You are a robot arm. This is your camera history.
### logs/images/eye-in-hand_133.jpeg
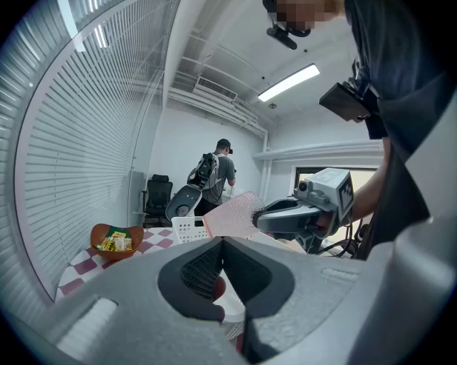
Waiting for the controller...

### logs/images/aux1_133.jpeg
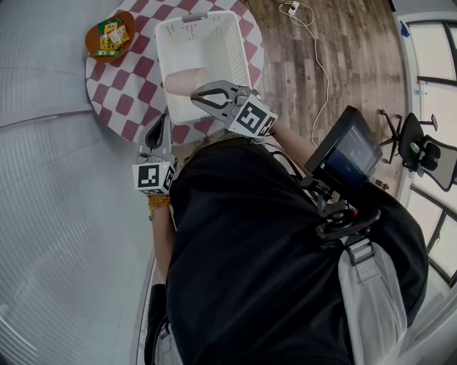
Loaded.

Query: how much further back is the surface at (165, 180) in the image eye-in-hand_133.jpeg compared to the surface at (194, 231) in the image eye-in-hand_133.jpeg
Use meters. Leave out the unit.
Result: 1.79
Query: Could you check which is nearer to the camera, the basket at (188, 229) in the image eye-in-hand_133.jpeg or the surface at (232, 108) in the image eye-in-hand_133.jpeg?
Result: basket at (188, 229) in the image eye-in-hand_133.jpeg
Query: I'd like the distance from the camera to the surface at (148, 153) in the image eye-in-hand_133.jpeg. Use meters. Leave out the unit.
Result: 1.69
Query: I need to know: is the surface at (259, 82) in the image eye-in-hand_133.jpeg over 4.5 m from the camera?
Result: no
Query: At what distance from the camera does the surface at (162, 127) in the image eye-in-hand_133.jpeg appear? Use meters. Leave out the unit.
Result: 2.16
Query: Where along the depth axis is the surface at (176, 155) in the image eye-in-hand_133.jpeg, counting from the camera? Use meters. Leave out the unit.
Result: 2.39
